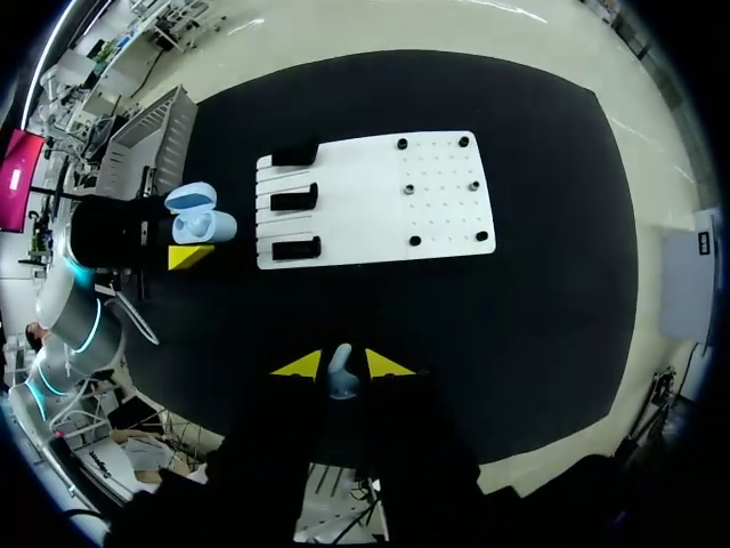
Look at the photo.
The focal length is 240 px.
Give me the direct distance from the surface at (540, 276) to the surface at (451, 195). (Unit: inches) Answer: 6.2in
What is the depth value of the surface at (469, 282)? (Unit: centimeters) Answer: 25.6cm
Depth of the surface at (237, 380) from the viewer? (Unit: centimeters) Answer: 31.0cm
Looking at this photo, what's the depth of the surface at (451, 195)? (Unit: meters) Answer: 0.256m
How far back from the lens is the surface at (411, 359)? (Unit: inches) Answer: 10.5in
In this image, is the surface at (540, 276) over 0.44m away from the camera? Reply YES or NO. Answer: NO
